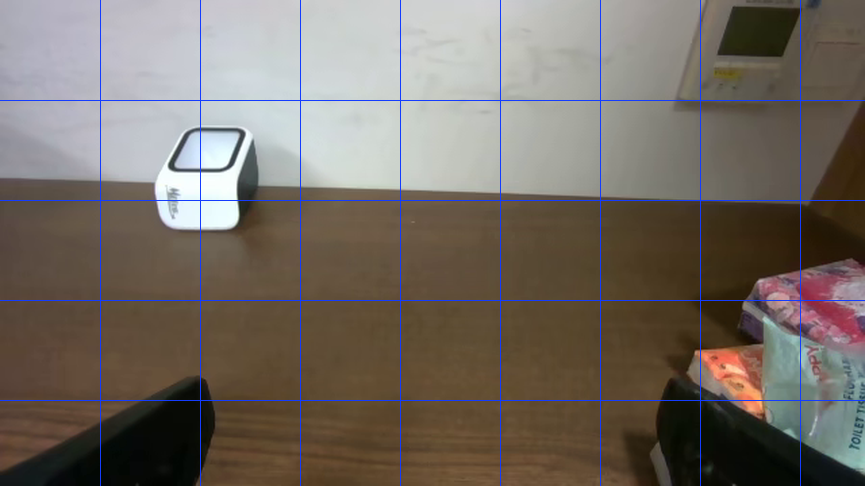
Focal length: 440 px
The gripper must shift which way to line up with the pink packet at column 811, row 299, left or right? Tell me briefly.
right
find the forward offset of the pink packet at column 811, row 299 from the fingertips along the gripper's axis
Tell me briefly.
0.213 meters from the fingertips.
